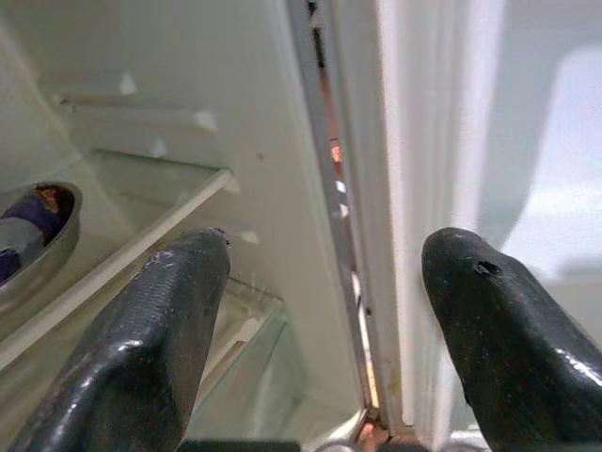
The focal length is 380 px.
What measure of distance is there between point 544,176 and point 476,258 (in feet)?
0.622

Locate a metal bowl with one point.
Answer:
(33, 236)

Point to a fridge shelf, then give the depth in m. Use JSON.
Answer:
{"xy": [123, 255], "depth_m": 0.305}

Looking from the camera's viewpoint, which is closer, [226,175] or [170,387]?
[170,387]

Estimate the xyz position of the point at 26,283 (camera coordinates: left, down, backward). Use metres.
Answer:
(0.188, 0.041, -0.259)

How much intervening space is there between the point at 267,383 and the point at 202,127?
336mm

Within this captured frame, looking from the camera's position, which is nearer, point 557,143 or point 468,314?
point 468,314

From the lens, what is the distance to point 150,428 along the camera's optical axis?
62 mm

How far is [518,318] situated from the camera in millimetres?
63

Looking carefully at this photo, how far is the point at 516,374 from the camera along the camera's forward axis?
0.208ft

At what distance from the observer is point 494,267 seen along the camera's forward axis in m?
0.073

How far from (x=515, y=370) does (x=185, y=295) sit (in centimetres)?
5.8

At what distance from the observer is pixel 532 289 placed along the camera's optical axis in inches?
2.64

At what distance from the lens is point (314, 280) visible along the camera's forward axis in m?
0.380

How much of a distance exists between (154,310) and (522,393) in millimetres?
61

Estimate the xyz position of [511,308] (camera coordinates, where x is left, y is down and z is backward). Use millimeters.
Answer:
(-35, 14, -65)

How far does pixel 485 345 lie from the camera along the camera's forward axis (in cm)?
7.1

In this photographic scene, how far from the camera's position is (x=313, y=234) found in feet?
1.097
